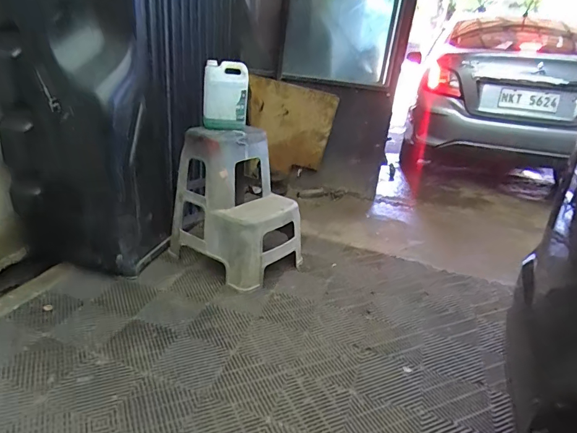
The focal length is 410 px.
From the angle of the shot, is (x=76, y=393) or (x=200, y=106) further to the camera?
(x=200, y=106)

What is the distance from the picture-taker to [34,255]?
1842mm

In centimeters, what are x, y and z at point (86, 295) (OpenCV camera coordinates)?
(-80.0, 31.5, 156.2)

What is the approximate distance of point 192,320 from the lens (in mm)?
1509

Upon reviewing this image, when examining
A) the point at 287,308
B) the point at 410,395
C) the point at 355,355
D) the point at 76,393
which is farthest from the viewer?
the point at 287,308

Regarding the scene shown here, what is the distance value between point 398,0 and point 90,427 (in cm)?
260.8

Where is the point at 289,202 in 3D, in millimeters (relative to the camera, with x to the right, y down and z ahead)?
(1, -65, 1910)

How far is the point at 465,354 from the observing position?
153.0cm

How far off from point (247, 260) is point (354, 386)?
0.669 metres

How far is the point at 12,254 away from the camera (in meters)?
1.729

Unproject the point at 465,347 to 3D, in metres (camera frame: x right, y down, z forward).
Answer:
(0.661, 0.493, 1.570)

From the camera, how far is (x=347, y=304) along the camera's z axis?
172.9cm

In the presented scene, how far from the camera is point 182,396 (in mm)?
1184

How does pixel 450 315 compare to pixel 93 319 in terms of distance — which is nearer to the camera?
pixel 93 319

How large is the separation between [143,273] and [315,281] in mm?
814

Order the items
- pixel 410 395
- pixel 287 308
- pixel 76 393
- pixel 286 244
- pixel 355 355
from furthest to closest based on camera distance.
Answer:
pixel 286 244
pixel 287 308
pixel 355 355
pixel 410 395
pixel 76 393

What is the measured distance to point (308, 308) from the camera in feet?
5.425

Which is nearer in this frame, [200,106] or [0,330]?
[0,330]

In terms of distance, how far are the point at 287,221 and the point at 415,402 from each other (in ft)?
2.935

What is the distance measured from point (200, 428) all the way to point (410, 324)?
3.066 feet

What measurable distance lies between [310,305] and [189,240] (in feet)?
2.086

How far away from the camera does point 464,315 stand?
176.6 centimetres

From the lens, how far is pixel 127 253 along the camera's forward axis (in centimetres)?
173.1
